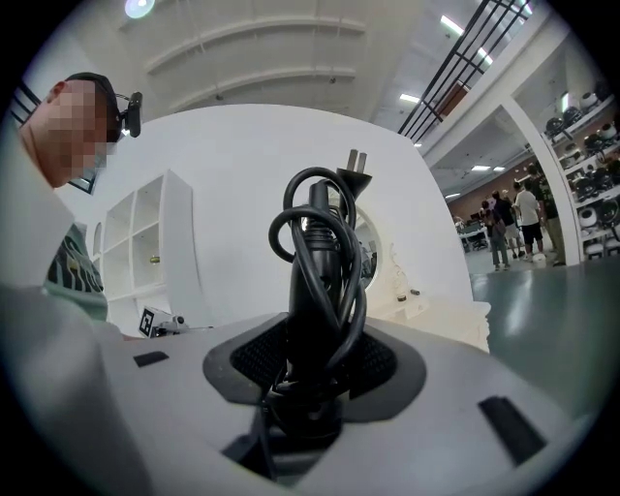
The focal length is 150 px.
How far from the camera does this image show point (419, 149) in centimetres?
235.6

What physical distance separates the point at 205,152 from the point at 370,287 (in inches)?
58.23

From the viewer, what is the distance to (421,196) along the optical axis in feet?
3.05

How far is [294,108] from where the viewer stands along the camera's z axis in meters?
1.01

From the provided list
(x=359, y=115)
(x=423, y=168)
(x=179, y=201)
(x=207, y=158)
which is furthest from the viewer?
(x=359, y=115)

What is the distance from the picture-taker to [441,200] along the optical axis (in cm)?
96.0

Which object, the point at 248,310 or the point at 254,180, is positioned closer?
the point at 248,310

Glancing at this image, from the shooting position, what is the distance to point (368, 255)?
0.85 metres

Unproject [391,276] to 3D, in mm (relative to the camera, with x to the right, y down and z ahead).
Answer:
(469, 187, 788)

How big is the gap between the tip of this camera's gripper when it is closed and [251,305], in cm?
75.3

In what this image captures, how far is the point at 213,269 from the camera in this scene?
0.74 metres

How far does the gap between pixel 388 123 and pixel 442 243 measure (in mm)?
4264

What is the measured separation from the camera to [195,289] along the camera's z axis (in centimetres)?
66.7

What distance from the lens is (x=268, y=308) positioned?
0.73 metres

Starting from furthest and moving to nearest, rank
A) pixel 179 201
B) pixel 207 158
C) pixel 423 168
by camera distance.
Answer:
1. pixel 423 168
2. pixel 207 158
3. pixel 179 201

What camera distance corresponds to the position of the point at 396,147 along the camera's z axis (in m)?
1.01

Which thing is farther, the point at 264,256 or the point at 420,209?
the point at 420,209

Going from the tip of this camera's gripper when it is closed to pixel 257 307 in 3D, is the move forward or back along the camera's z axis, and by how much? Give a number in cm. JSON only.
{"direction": "forward", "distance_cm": 62.2}

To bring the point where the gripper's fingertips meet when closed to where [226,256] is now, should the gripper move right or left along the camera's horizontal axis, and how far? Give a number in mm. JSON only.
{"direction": "left", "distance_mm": 479}

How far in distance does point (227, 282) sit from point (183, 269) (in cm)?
24.7

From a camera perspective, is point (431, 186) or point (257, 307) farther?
point (431, 186)

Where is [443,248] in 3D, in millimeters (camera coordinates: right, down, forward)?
(967, 27, 867)

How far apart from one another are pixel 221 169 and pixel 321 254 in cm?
111.8

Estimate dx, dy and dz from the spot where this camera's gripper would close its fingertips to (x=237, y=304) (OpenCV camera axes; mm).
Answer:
(-401, 277, 617)

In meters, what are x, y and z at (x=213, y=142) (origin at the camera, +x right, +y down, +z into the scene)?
(-0.769, -0.799, 0.881)

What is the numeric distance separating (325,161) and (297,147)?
0.725 ft

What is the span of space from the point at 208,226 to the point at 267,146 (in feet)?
2.20
